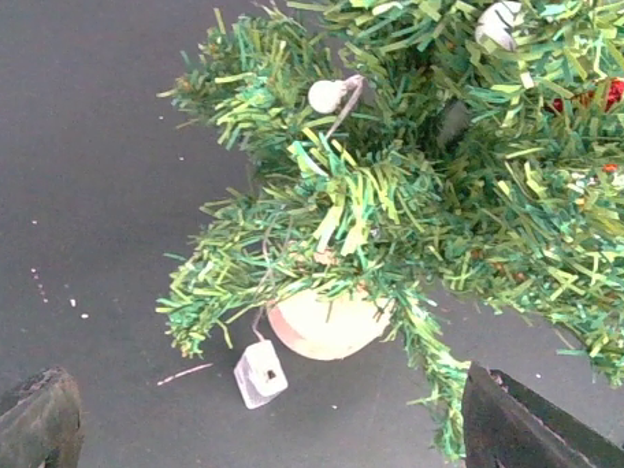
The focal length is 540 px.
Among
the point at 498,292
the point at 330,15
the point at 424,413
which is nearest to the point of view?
the point at 330,15

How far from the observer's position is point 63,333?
0.393 meters

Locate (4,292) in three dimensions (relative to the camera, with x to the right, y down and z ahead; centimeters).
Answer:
(-23.5, 4.5, 39.5)

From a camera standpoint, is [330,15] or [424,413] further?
[424,413]

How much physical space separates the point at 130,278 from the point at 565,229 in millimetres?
342

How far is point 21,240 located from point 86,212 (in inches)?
2.15

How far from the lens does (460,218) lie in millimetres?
199

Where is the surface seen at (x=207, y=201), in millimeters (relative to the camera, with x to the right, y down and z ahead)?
(-90, -28, 457)

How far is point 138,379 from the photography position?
392mm

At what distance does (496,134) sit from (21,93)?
0.432 m

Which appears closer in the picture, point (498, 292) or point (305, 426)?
point (498, 292)

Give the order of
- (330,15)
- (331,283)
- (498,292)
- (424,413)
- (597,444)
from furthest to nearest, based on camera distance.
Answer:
(424,413), (331,283), (498,292), (330,15), (597,444)

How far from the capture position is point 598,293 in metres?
0.208

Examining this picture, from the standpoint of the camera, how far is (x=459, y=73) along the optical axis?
0.177 meters

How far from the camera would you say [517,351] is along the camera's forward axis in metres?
0.461

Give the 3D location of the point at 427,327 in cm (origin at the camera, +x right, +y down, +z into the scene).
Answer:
(6.4, 5.2, 30.8)

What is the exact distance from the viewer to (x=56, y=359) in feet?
1.264

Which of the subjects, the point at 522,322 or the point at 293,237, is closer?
the point at 293,237

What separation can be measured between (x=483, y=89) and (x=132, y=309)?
1.084 ft

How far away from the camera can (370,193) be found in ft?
0.534

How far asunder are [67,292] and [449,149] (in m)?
0.317

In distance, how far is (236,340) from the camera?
1.368 feet

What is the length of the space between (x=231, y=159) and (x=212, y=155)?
0.018m
